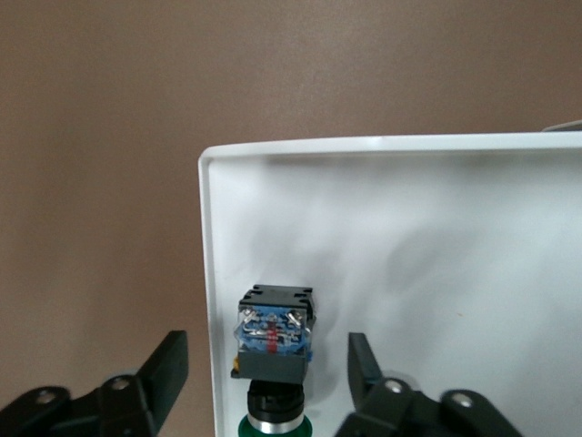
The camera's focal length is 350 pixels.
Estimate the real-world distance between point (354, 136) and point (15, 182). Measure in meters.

0.271 meters

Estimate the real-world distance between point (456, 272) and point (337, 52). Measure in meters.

0.160 meters

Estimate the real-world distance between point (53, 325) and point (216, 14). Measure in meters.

0.284 meters

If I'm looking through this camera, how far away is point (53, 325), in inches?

11.8 inches

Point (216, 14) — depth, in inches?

9.5 inches

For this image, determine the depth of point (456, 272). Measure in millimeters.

188 millimeters

